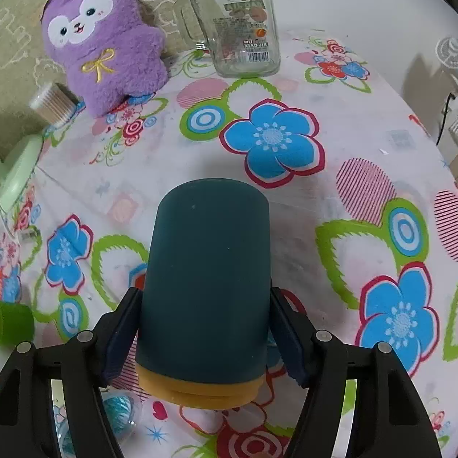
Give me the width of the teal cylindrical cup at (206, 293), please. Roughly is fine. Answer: 6cm
